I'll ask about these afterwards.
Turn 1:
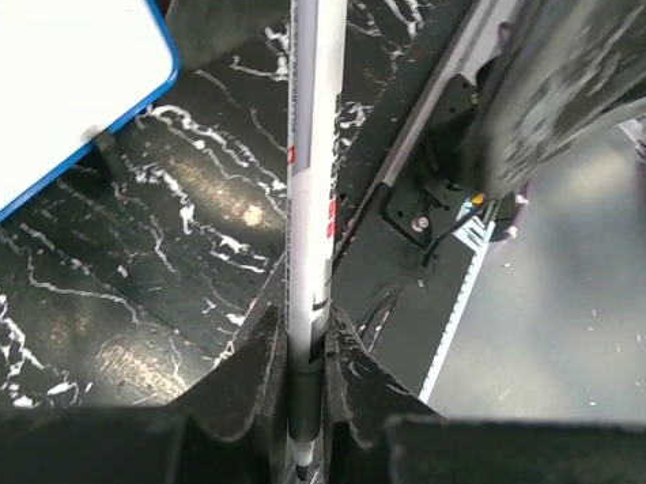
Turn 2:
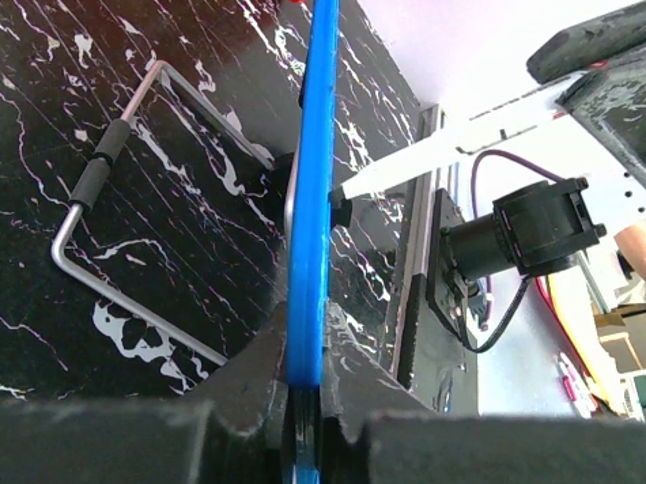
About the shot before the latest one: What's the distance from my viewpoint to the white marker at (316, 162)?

10.2 cm.

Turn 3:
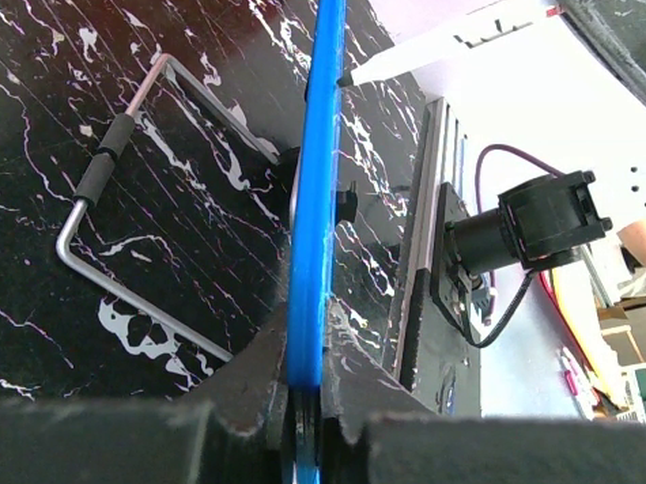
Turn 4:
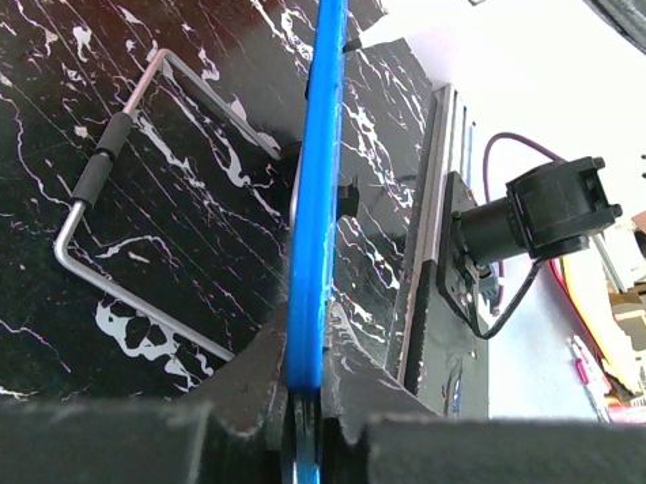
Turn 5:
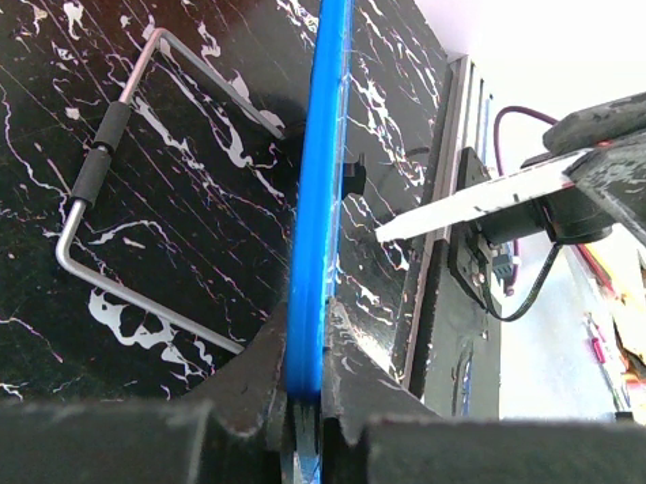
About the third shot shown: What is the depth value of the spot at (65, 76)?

24.9 cm.

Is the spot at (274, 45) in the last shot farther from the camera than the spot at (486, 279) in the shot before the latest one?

No.

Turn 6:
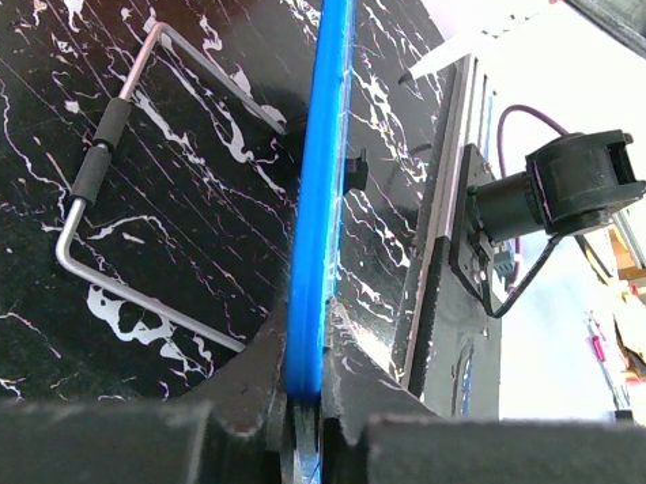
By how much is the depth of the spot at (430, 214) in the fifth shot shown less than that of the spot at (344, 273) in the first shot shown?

26.5 cm.

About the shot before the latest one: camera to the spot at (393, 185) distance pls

46.5 cm.

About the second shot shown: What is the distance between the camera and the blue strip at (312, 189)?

9.8 cm.

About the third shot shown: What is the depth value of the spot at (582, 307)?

103.9 cm.

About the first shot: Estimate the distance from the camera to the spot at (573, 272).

58.5 cm.

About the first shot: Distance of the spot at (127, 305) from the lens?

35.2 cm.

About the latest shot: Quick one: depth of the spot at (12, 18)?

22.5 cm.

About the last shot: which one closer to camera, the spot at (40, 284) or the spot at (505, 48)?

The spot at (40, 284).

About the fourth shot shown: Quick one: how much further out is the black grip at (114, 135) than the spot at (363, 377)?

16.3 cm.

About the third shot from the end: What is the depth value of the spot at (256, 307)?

30.4 cm.

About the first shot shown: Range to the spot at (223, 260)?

39.4 cm.

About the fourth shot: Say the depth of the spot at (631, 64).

73.9 cm.

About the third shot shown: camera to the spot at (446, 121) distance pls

75.4 cm.

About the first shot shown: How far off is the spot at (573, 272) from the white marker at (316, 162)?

55.8 cm.

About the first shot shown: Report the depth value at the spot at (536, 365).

52.3 cm.

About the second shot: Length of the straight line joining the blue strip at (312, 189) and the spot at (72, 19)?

23.9 cm.

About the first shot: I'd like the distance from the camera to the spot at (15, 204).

31.0 cm.

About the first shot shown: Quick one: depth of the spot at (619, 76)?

8.7 cm.

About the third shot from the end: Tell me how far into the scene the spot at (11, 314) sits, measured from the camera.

19.4 cm.

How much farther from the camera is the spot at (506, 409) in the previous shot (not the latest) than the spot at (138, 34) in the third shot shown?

20.2 cm.

